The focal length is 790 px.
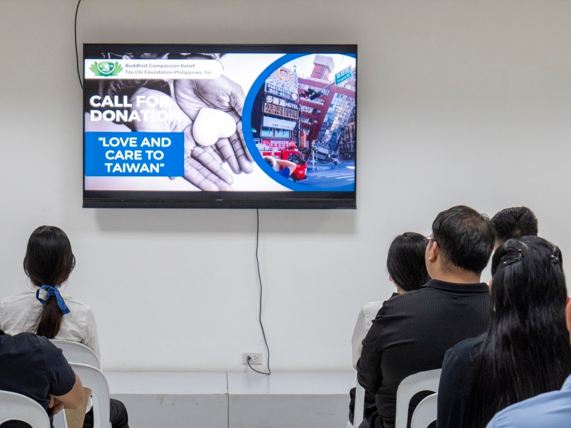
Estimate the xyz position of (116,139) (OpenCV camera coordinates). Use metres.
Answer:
(-1.12, -0.49, 5.21)

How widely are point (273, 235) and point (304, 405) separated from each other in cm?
122

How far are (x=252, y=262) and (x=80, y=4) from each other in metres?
2.07

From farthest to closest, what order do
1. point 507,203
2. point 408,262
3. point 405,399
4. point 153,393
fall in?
point 507,203 → point 153,393 → point 408,262 → point 405,399

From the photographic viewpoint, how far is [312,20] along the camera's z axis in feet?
17.9

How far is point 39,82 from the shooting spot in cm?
528

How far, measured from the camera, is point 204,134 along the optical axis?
5278 millimetres

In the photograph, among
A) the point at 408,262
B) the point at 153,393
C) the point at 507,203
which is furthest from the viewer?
the point at 507,203

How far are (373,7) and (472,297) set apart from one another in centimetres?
330

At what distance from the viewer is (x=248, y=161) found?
531 centimetres

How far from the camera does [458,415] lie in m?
1.97

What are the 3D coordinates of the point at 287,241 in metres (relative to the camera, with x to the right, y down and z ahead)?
(0.01, 0.19, 5.46)

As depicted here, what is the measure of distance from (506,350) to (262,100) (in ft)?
12.1

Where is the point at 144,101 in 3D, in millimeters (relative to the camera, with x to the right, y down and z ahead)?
(-934, -742, 5227)

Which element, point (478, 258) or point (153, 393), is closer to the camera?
point (478, 258)

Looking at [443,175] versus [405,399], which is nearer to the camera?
[405,399]

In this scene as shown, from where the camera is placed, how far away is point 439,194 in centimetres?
556

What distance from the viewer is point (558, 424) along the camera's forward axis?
52.3 inches

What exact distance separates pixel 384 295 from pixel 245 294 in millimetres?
964

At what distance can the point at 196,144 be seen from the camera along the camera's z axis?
17.3 ft

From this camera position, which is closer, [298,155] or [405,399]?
[405,399]

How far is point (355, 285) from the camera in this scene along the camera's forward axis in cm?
553

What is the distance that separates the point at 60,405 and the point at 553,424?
1472 mm
